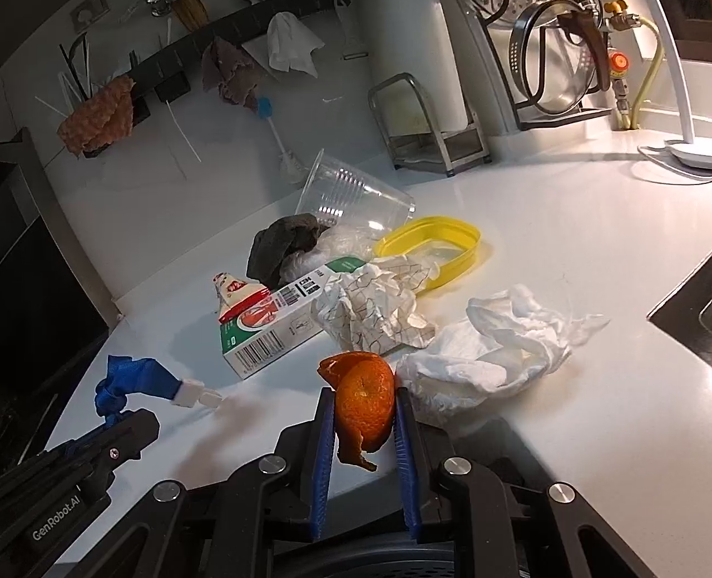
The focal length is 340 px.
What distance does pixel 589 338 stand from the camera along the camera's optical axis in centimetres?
13.7

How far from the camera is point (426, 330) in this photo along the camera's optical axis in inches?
7.16

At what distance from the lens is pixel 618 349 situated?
12.4cm

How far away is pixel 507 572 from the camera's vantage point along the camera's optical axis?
0.129 feet

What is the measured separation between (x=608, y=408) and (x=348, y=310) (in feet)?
0.440

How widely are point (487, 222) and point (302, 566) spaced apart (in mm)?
302

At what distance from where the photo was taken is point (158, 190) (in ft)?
1.866

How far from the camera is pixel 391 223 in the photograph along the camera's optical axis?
291 millimetres

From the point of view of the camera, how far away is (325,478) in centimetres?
7.8

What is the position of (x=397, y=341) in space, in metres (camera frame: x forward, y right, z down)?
(0.185, 0.023, 0.029)

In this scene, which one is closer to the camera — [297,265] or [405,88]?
[297,265]

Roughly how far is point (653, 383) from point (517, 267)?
12.6 cm

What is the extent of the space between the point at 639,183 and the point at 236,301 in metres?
0.401

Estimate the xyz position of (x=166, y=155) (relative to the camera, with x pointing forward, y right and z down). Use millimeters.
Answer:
(549, -362, -265)

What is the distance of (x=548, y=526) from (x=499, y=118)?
500 mm

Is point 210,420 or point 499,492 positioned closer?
point 499,492

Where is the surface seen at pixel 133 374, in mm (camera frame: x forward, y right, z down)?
(137, -109, 39)

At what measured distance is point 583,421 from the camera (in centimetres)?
10.5

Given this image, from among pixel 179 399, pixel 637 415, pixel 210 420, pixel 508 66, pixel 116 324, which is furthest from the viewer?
pixel 116 324

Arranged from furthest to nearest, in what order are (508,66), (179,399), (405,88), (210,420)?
(405,88), (508,66), (210,420), (179,399)

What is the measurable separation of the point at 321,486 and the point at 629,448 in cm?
11.0

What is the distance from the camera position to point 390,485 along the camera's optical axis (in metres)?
0.129

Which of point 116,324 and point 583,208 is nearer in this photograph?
point 583,208
